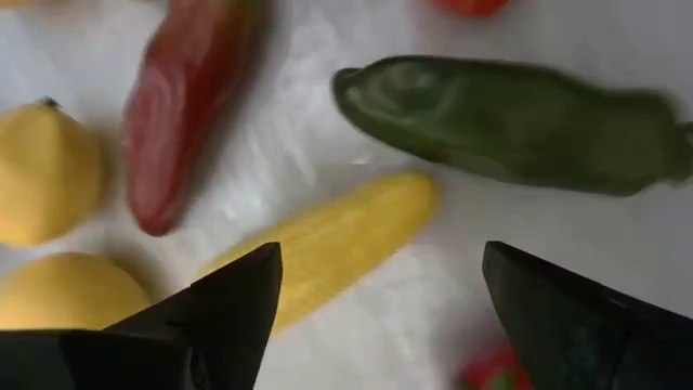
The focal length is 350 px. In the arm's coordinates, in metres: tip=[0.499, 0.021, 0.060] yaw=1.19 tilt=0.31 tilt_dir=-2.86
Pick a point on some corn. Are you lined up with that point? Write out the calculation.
Corn: pixel (324, 251)
Where the gripper would land: (389, 241)
Offset right in the image ~ -0.024 m
Offset up in the image ~ -0.004 m
Image right, in the arm's axes = (cos(yaw), sin(yaw)) = (cos(1.19), sin(1.19)) = (0.372, 0.928)
Image up, in the arm's axes = (-sin(yaw), cos(yaw)) = (-0.928, 0.372)
Move = offset right * image right + offset up * image up = -0.024 * (0.372, 0.928) + (-0.004) * (-0.928, 0.372) = (-0.005, -0.024) m
Goal = tip + move = (0.499, 0.021) + (-0.005, -0.024) = (0.494, -0.003) m
Distance to move = sqrt((-0.005)**2 + (-0.024)**2) = 0.025 m
Lined up (within 0.02 m)? 0.025 >= 0.02, so no
